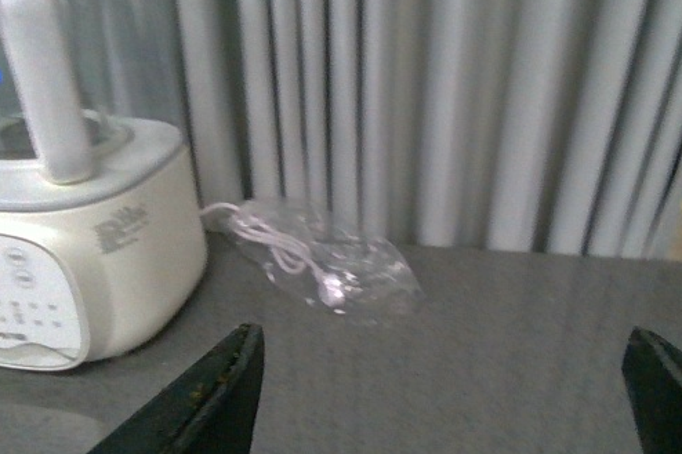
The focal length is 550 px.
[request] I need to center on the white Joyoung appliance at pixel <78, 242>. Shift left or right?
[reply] left
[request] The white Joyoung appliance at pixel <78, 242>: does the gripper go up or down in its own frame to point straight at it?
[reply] down
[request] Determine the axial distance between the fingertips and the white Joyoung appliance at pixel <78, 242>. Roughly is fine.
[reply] about 0.27m
